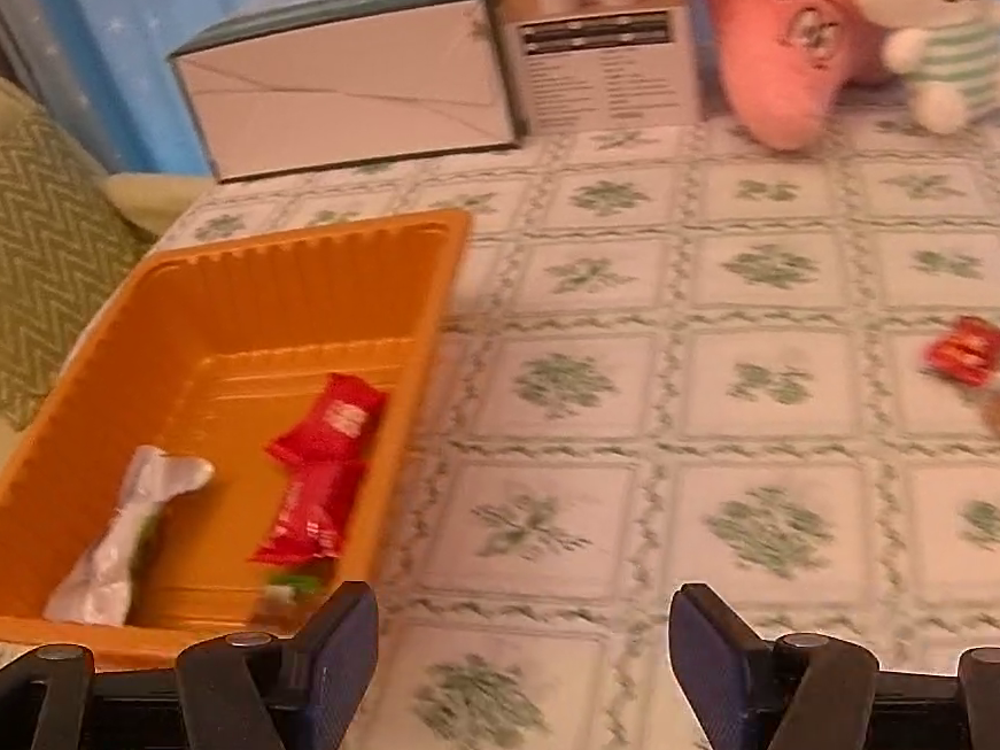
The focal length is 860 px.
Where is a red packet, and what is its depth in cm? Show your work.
Position in the image: (338, 427)
Endpoints: (300, 467), (372, 386)
Apparent size = sqrt((372 - 300)**2 + (467 - 386)**2) = 108 px
Real size ~ 5.4 cm
Distance = focal length * real size / apparent size = 860 * 5.4 / 108 = 43.0 cm
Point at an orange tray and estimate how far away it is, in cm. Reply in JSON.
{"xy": [216, 345], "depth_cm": 51.0}
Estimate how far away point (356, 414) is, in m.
0.413
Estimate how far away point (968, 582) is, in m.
0.298
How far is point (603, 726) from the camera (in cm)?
29.3
